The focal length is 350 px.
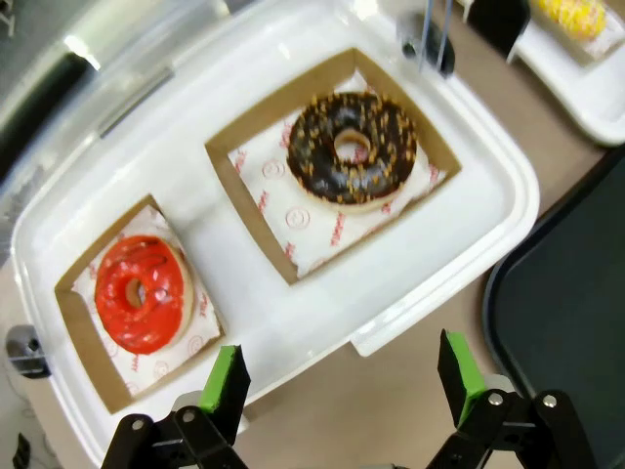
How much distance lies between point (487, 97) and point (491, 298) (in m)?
0.168

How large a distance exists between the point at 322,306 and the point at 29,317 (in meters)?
0.305

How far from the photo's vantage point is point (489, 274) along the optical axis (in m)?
0.242

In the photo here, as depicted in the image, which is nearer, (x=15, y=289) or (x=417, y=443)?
(x=417, y=443)

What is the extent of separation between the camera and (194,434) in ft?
0.268

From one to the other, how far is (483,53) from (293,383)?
33.0 centimetres

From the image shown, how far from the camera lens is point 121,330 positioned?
243 millimetres

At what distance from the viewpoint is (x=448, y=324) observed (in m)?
0.243

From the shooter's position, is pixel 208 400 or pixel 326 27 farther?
pixel 326 27

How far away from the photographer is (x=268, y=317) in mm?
261

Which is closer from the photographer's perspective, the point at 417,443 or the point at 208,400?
the point at 208,400

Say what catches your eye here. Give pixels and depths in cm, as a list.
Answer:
- black tray (576, 323): 22.2 cm
- red-glazed donut (139, 293): 26.2 cm

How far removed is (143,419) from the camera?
87 millimetres

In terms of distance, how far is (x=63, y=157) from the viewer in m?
0.301

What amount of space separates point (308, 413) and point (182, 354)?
0.111 meters

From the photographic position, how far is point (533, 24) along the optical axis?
0.255m

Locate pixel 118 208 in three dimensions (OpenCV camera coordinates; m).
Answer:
(-0.185, -0.030, 0.303)

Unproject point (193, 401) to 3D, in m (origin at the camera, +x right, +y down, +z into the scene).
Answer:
(-0.038, 0.052, 0.103)
